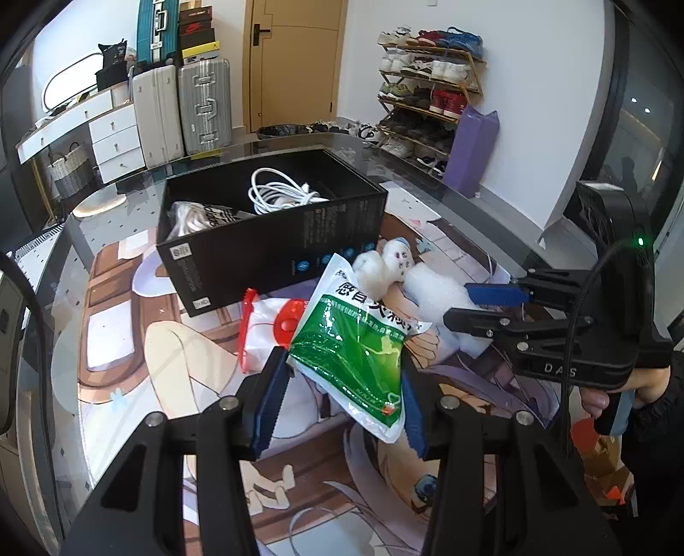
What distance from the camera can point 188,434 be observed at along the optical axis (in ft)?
0.207

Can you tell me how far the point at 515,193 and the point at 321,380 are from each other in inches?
64.49

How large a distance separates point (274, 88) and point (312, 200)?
2.332 metres

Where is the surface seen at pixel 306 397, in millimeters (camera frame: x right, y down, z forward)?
(-22, 73, 157)

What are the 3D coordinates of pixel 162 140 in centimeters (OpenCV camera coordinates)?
(-116.9, -94.1, 123.6)

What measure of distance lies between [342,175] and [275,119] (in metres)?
2.344

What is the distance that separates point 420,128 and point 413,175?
4.271 ft

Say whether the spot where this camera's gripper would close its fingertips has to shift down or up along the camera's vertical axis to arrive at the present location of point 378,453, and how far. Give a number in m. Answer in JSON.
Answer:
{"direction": "down", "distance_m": 0.068}

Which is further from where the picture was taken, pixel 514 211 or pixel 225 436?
pixel 514 211

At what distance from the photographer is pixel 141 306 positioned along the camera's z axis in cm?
18.6

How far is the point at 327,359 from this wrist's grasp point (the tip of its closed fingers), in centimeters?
2.3

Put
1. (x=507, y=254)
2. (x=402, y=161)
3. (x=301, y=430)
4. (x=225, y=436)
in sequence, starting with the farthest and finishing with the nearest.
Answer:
(x=402, y=161) > (x=507, y=254) > (x=301, y=430) > (x=225, y=436)

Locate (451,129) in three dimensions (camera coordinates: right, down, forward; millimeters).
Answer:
(702, -982, 1347)

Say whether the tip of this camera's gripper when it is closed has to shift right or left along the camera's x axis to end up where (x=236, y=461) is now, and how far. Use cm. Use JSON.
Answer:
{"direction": "left", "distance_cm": 2.8}

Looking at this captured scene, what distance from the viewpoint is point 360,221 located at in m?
0.209

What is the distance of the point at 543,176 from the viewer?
3.375 ft

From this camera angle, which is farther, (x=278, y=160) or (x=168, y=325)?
(x=278, y=160)

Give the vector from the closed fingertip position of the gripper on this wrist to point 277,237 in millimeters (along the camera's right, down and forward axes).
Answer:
(-44, -68, 48)

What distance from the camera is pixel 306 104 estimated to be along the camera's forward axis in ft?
6.757

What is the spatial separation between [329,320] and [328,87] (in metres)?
2.702

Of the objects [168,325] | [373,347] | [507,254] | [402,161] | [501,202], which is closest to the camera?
[373,347]

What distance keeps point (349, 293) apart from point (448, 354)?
11.6 cm

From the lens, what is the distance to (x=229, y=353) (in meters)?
0.171

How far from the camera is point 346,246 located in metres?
0.221

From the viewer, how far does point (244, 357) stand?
0.504ft

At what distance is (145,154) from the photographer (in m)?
1.220
